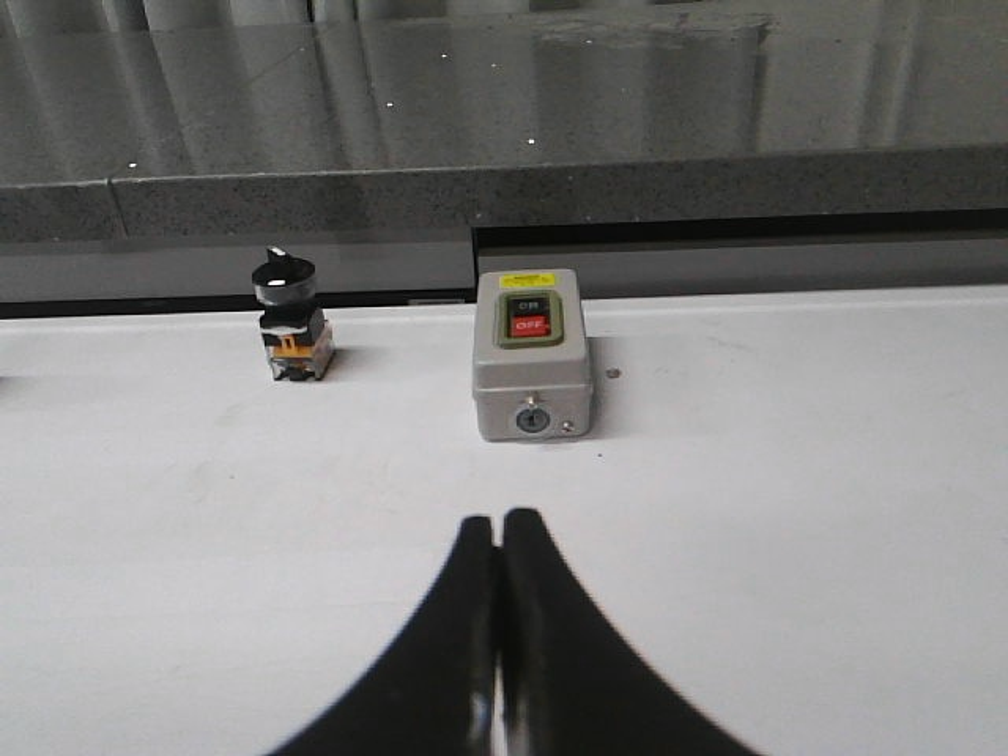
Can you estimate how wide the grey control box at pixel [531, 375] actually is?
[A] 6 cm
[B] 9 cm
A
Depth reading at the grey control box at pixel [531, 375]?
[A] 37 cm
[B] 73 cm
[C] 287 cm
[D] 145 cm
A
